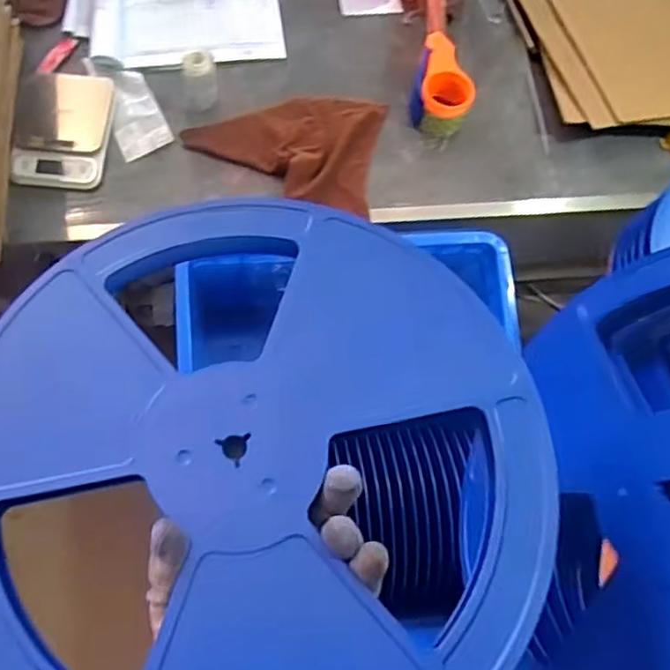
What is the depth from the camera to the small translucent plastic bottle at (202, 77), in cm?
99.3
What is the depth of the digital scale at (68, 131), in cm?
98.5
